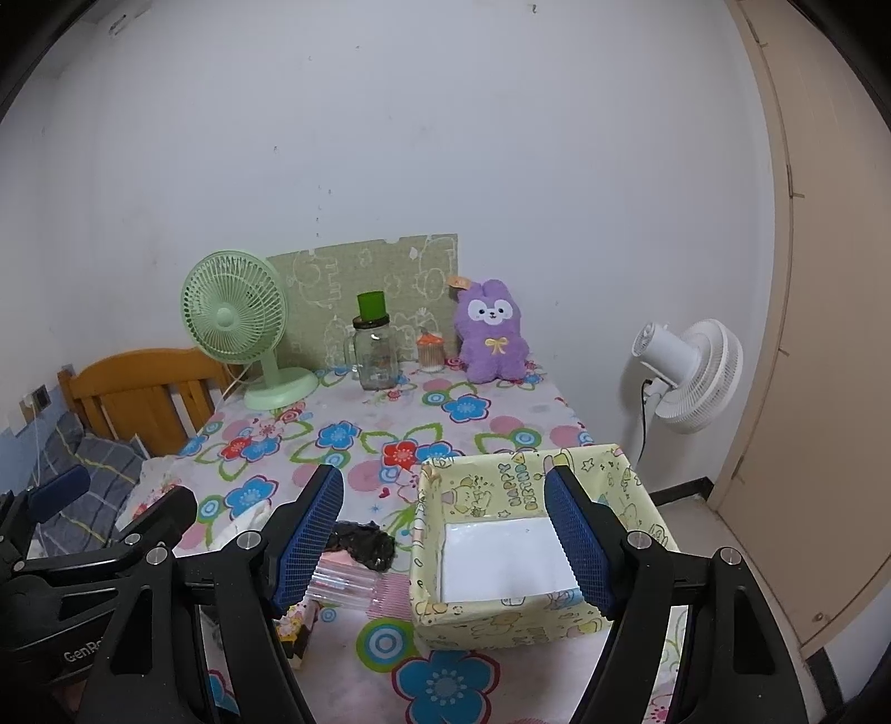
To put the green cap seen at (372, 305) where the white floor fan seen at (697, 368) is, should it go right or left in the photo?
Right.
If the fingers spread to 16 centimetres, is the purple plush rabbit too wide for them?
No.
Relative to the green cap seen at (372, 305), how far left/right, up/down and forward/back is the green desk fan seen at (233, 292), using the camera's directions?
Left: 21.9 centimetres / up: 0.9 centimetres / back: 12.9 centimetres.
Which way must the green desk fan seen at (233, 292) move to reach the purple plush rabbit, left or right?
Right.
